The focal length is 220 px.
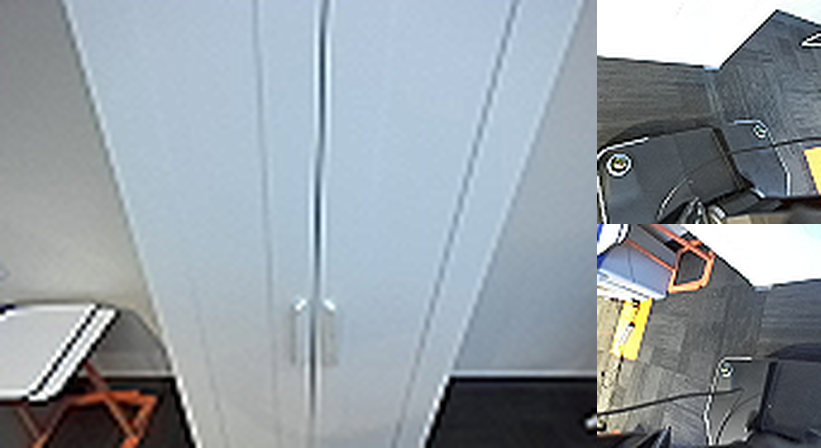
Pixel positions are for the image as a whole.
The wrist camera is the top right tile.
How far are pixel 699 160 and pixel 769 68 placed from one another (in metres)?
1.049

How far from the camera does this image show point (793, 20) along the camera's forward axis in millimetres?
1999

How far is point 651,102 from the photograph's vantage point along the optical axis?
993mm

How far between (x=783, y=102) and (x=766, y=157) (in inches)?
29.82

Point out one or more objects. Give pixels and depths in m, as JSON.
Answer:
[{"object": "dark carpet", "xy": [646, 95], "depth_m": 0.996}]

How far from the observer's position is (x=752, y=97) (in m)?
1.345

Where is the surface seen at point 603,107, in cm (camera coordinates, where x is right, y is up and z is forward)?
(-41.6, 1.9, 88.4)

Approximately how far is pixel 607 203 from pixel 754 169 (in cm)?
48.0

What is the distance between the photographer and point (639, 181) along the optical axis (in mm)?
583

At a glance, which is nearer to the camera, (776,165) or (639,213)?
(639,213)

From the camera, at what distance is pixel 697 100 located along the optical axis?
112.4 centimetres

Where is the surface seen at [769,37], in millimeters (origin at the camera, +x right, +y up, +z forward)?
(480, 592, 1694)

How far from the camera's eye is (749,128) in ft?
2.853

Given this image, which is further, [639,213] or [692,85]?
[692,85]

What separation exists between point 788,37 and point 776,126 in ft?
3.046

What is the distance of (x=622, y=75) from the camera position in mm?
971

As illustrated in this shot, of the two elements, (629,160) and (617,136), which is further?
(617,136)

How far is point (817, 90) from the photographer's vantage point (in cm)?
178.9
